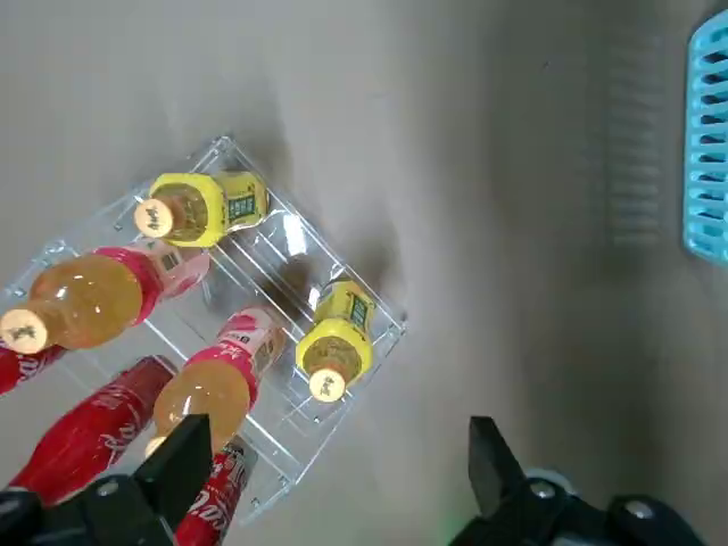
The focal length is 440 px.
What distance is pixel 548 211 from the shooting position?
52.1 cm

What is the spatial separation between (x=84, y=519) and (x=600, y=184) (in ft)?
1.838

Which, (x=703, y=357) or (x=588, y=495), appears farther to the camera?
(x=588, y=495)

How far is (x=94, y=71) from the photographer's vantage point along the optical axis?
0.500 meters

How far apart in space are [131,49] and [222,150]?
14.7 cm

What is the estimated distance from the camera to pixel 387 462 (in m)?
0.614

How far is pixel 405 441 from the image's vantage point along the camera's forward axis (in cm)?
60.5

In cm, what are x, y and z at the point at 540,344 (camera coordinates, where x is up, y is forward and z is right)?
(-8.3, 56.3, 22.4)

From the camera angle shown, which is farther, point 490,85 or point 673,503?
point 673,503

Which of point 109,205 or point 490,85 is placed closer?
point 490,85

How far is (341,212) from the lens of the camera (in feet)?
1.741

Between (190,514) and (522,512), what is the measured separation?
0.324m

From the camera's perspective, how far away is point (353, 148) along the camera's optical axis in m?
0.512

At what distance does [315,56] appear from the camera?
1.603 ft

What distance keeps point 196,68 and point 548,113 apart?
402 mm

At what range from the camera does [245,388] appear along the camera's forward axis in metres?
0.346

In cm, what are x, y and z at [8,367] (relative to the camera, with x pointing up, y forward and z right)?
(-6.1, 30.0, -24.5)

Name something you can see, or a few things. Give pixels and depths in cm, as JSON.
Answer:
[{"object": "bottle tray", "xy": [302, 423], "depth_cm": 60.0}]
